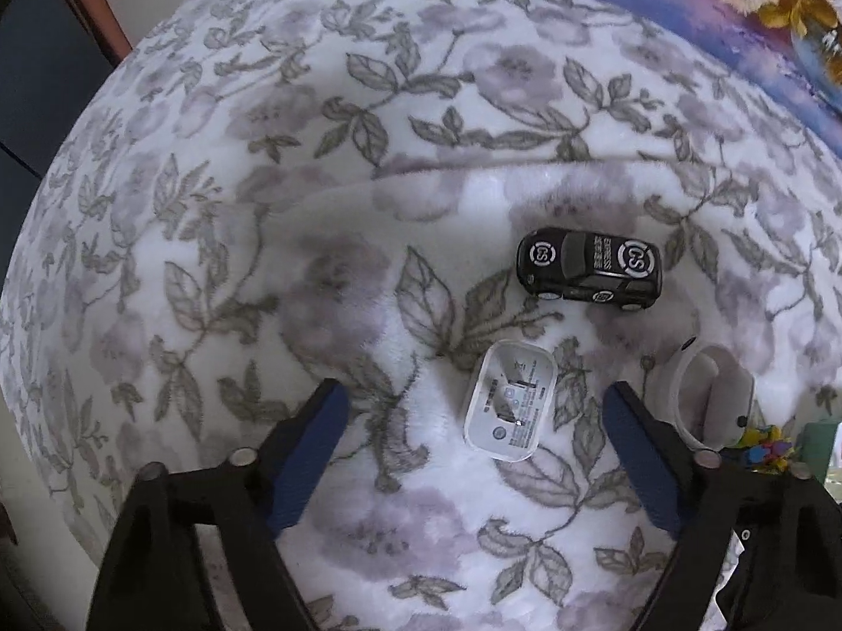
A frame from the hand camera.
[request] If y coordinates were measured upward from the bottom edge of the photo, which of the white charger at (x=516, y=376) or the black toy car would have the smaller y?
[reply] the white charger
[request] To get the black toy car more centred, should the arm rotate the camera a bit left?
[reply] no
